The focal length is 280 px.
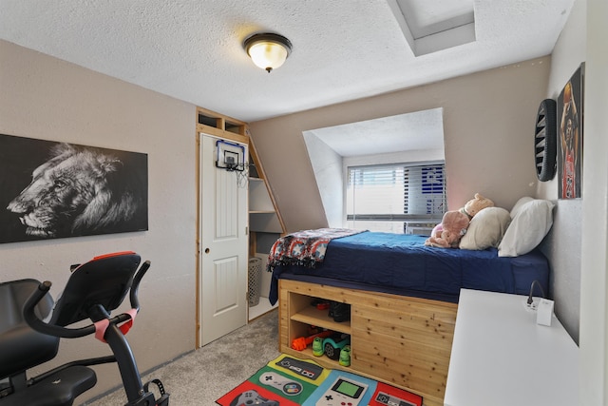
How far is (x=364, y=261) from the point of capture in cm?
231

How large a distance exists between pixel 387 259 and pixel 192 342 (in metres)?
2.02

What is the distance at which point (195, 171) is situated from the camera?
2.76m

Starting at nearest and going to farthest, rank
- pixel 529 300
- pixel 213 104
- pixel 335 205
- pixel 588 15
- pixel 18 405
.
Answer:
pixel 588 15 < pixel 18 405 < pixel 529 300 < pixel 213 104 < pixel 335 205

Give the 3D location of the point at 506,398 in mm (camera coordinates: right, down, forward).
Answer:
(591, 570, 821)

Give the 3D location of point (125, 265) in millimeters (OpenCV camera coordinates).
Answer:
(-811, 285, 1283)

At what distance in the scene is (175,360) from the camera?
2.56 meters

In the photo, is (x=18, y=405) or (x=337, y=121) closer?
(x=18, y=405)

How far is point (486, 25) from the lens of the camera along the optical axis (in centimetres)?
152

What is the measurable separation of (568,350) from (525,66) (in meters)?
1.77

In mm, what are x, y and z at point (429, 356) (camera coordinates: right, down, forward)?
(901, 1095, 2020)

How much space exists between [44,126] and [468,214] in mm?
3142

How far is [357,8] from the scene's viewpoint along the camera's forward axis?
137 cm

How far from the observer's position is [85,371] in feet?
4.87

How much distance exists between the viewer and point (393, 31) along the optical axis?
1562 mm

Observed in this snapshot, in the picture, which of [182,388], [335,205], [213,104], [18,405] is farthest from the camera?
[335,205]

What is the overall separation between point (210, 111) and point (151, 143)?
29.7 inches

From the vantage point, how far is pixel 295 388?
7.09 feet

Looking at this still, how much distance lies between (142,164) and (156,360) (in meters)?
1.68

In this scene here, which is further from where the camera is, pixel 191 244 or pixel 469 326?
pixel 191 244

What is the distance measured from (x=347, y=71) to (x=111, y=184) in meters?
1.94

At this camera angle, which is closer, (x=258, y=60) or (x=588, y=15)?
(x=588, y=15)

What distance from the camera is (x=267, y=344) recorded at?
2.84 meters
